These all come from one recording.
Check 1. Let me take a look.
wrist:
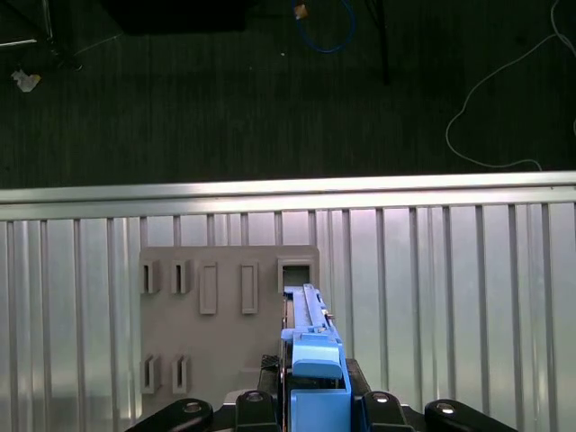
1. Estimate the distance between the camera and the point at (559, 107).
1.275 m
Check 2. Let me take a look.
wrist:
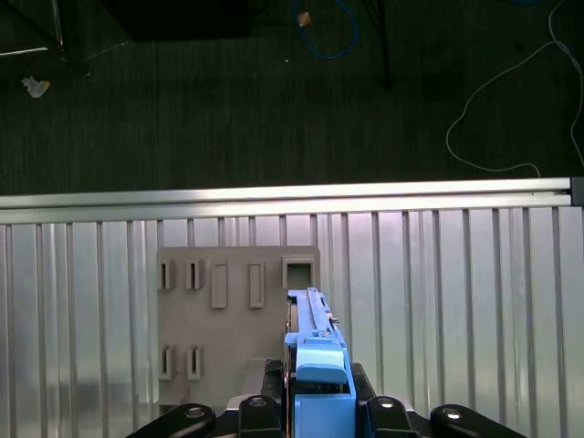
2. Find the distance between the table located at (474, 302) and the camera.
0.470 m
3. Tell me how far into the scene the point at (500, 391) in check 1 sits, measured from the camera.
0.421 m
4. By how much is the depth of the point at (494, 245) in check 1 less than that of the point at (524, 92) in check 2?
0.896 m
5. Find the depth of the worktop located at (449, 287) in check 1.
0.421 m
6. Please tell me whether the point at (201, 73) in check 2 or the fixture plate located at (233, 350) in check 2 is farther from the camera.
The point at (201, 73) in check 2
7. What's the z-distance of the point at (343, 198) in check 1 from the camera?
0.421 m
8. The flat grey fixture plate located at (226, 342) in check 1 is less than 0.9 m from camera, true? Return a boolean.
True
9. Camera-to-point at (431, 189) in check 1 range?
0.421 m
